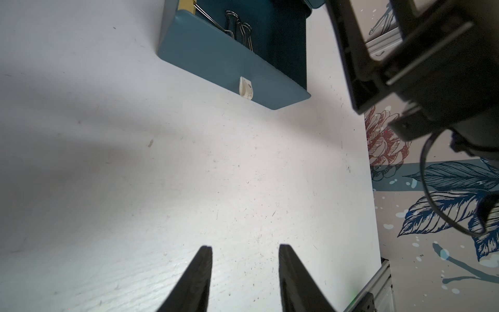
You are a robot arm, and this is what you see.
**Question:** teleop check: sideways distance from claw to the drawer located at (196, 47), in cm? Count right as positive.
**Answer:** -4.7

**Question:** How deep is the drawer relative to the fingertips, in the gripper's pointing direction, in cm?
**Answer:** 12.6

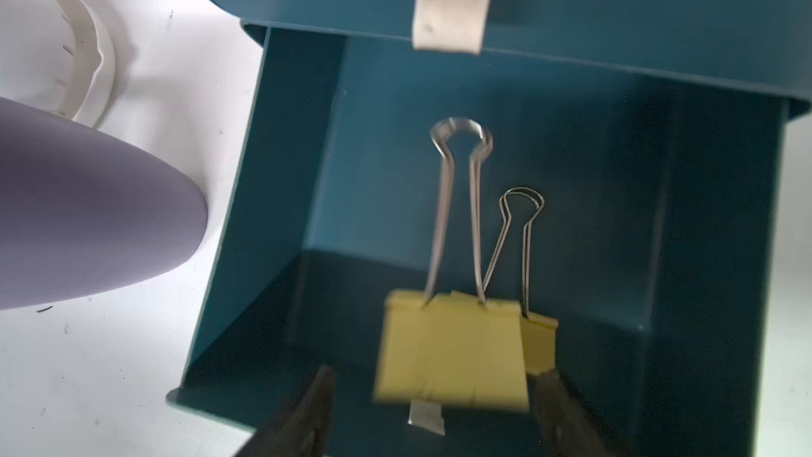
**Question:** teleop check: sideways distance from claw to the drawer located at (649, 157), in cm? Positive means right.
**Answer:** +10.5

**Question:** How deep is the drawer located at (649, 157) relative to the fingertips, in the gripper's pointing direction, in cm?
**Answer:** 8.7

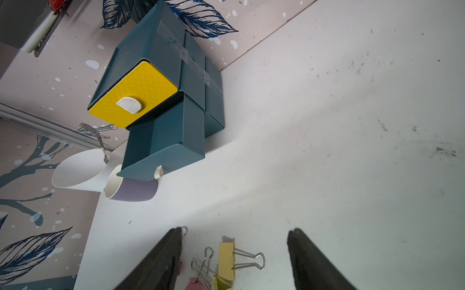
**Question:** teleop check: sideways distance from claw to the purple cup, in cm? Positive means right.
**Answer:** -26.6

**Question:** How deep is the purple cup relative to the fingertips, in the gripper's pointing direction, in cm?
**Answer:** 24.3

